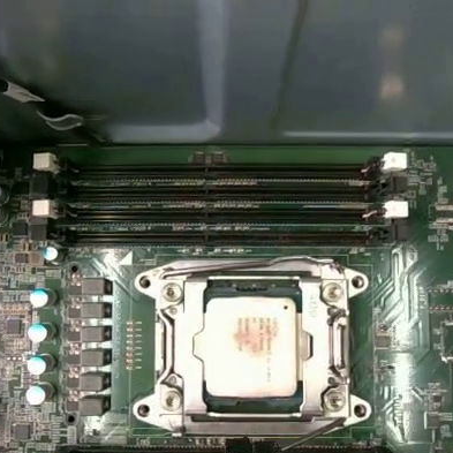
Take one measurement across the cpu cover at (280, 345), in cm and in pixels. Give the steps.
True size ≈ 8.2 cm
Edge pixels: (156, 349), (349, 344)
Size in pixels = √((349 - 156)² + (349 - 344)²) = 193 px
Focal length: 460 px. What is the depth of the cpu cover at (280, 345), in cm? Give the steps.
Depth = focal length × true size / size in pixels = 460 × 8.2 / 193 = 19.5 cm
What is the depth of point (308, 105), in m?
0.174
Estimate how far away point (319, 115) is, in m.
0.183
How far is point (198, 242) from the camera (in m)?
0.202
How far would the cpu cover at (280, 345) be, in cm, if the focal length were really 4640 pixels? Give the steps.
Depth = focal length × true size / size in pixels = 4640 × 8.2 / 193 = 197.1 cm
